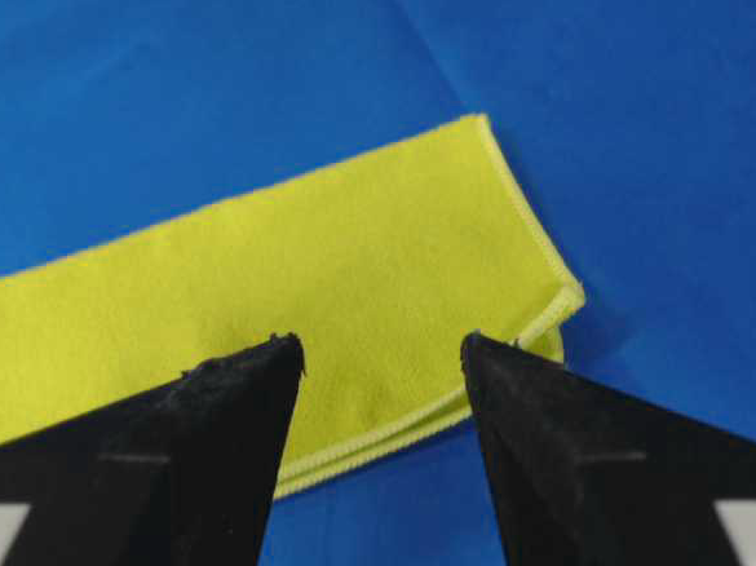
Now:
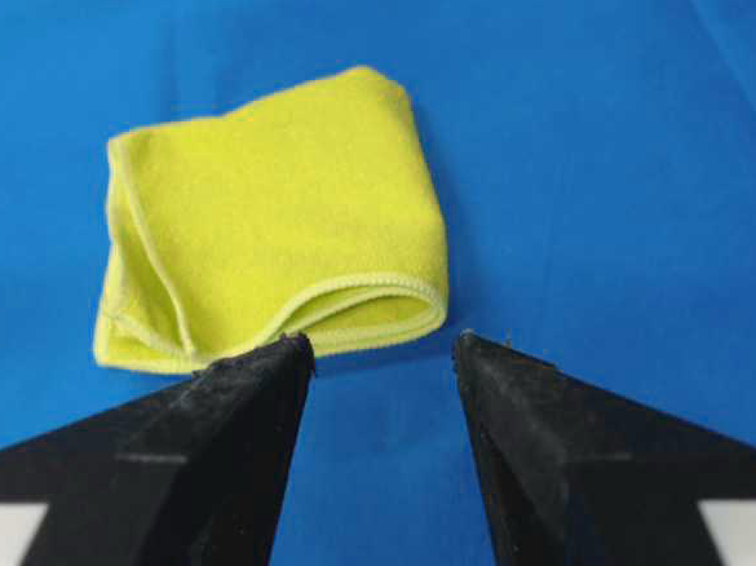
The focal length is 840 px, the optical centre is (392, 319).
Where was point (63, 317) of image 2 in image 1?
out of view
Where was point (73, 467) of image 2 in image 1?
on the gripper
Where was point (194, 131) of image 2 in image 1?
out of view
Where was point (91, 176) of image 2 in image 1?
out of view
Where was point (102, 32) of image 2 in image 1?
out of view
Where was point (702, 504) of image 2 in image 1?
on the gripper
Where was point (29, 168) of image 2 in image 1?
out of view
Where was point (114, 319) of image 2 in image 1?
out of view
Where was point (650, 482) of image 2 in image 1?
on the gripper
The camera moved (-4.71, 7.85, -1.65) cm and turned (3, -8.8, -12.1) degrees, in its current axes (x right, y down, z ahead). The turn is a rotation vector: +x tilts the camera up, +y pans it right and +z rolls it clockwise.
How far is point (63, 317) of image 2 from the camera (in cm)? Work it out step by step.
Same point in image 1: out of view, so can't triangulate
Depth by eye ≈ 38.2 cm
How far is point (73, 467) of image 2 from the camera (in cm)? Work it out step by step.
Same point in image 1: it moves with the camera, so can't triangulate
Depth by eye ≈ 8.2 cm
